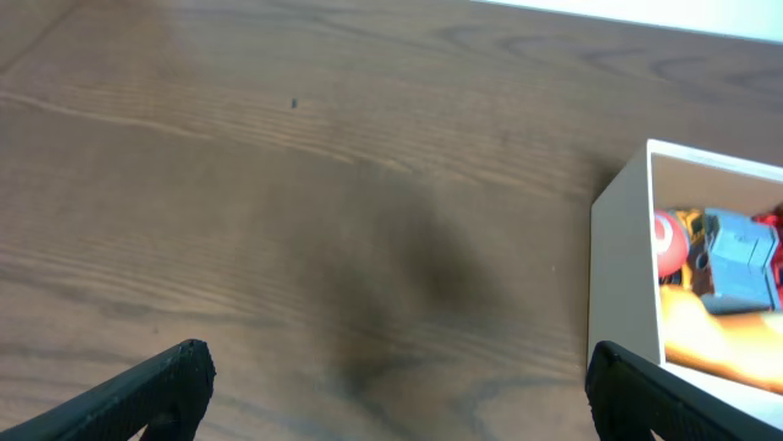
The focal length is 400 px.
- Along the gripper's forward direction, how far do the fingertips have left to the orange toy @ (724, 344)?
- 142 mm
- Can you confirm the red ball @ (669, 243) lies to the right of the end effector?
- yes
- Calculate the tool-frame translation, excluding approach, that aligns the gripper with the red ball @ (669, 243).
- 222 mm right, 83 mm down
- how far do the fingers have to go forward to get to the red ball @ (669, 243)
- 206 mm
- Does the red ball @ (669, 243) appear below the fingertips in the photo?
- no
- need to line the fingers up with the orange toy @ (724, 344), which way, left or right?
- right
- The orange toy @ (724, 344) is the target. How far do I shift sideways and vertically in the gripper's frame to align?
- 236 mm right, 130 mm down
